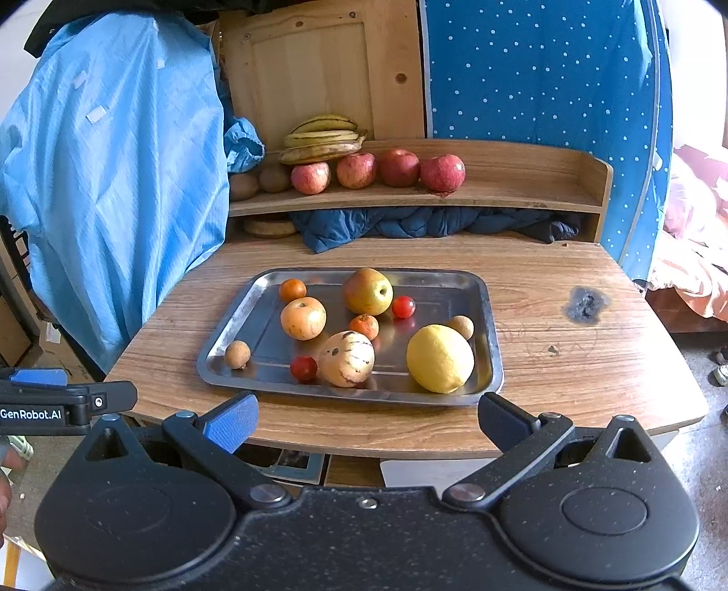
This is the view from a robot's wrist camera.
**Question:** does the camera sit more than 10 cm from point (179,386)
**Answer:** yes

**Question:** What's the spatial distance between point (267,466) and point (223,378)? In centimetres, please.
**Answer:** 14

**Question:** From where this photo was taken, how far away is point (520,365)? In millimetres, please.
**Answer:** 303

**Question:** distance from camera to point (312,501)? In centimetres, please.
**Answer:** 5

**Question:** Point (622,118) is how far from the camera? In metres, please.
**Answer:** 0.39

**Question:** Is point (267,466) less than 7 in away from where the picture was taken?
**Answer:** no

